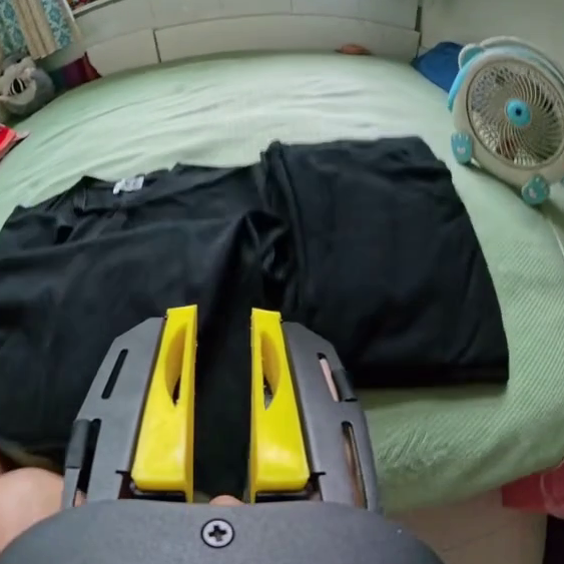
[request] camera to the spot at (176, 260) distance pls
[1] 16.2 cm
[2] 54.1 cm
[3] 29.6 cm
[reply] 3
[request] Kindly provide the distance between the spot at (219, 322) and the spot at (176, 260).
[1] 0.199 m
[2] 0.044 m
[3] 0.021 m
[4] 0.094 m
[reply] 4
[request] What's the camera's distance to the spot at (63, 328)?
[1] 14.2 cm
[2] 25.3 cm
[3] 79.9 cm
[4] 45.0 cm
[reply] 2
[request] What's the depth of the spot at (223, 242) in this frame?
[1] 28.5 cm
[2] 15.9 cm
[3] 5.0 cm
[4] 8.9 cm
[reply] 1
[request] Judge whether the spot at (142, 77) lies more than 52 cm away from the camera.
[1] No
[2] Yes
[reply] 2
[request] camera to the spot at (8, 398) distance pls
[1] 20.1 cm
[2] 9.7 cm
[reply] 1
